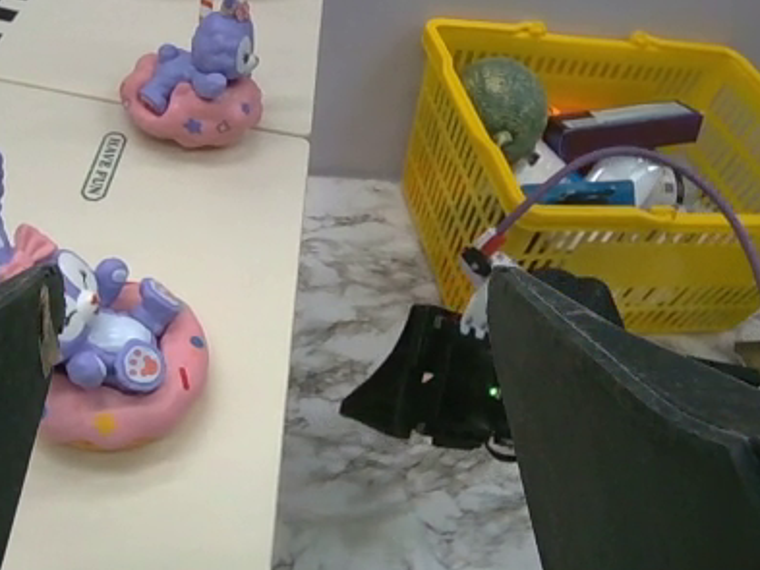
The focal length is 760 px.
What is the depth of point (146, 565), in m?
0.216
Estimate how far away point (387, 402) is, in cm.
58.3
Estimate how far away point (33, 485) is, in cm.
22.6
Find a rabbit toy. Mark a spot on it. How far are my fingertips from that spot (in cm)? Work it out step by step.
Where the fingertips would meet: pixel (272, 286), depth: about 14.9 cm
Rabbit toy: pixel (219, 57), depth: about 32.1 cm
Forward = object depth - fingertip depth = 32.1 - 14.9 = 17.2 cm
Right of the fingertips: about -3.0 cm
Down from the fingertips: about -7.5 cm
Total distance = sqrt(forward^2 + right^2 + down^2) = sqrt(17.2^2 + (-3.0)^2 + (-7.5)^2) = 19.0 cm
